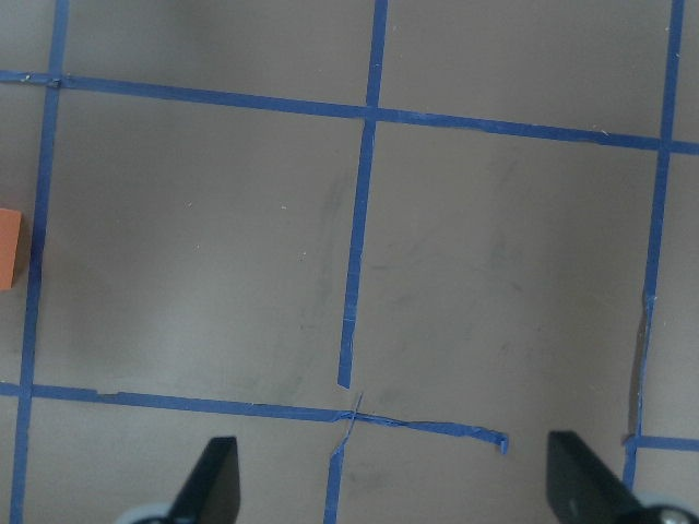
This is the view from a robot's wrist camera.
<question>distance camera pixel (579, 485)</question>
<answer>5 inches.</answer>
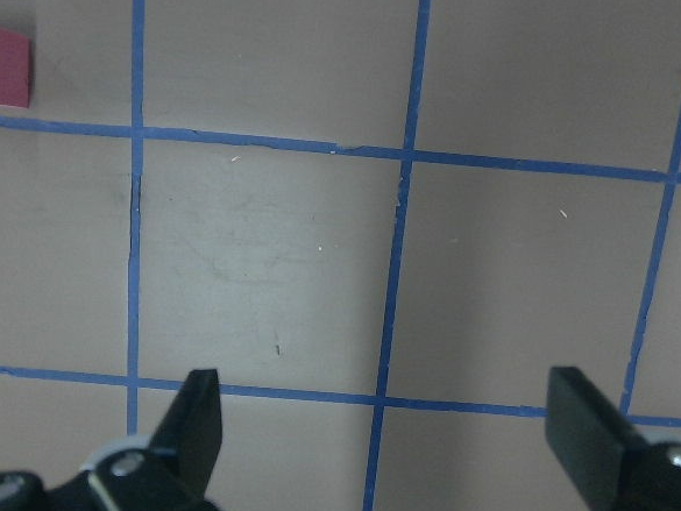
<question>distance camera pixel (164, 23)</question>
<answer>18 inches.</answer>
